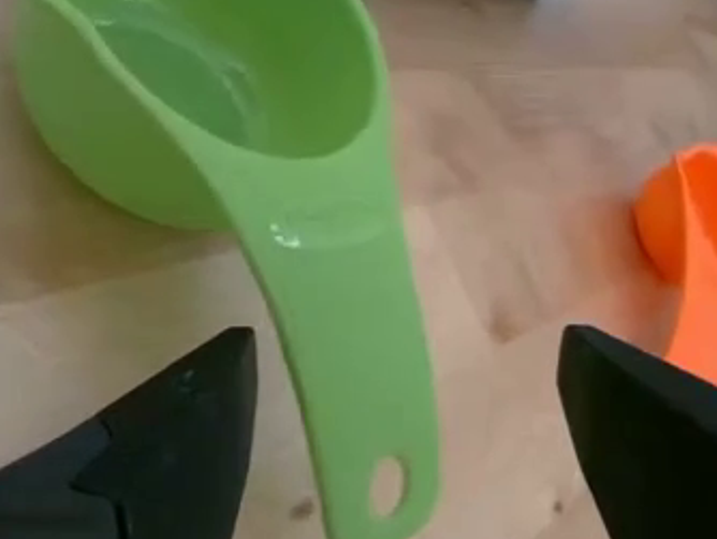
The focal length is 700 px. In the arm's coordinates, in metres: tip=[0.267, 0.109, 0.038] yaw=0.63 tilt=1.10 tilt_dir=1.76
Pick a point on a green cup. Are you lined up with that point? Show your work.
Green cup: pixel (211, 65)
Spot straight below the gripper: (365, 386)
Error right in the picture ~ -0.025 m
Error up in the picture ~ 0.081 m
Picture right, in the arm's axes = (cos(yaw), sin(yaw)) = (cos(0.63), sin(0.63)) = (0.808, 0.589)
Picture up, in the arm's axes = (-sin(yaw), cos(yaw)) = (-0.589, 0.808)
Move = error right * picture right + error up * picture up = -0.025 * (0.808, 0.589) + 0.081 * (-0.589, 0.808) = (-0.068, 0.051) m
New position = tip + move = (0.267, 0.109) + (-0.068, 0.051) = (0.199, 0.160) m
Length of the move = sqrt((-0.068)**2 + 0.051**2) = 0.085 m
Lined up (within 0.02 m)? 0.085 >= 0.02, so no
